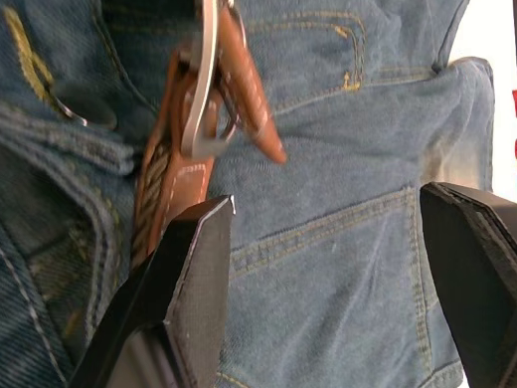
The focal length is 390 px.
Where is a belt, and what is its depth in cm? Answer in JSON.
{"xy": [212, 72], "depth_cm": 9.9}
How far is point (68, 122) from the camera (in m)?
0.104
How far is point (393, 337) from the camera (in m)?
0.273
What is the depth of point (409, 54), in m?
0.288
